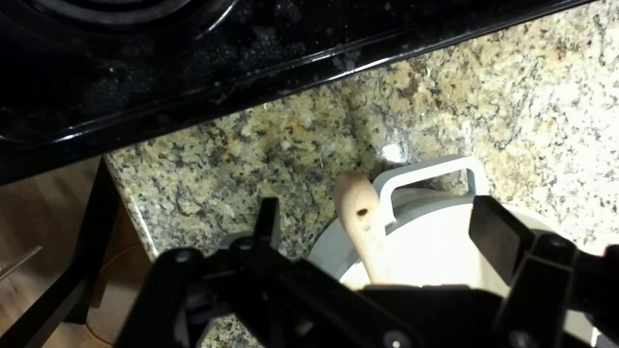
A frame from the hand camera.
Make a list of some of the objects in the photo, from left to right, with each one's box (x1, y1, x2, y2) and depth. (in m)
black stove: [0, 0, 590, 184]; 0.229 m
white pot: [308, 155, 592, 342]; 0.357 m
wooden spoon: [334, 171, 394, 284]; 0.164 m

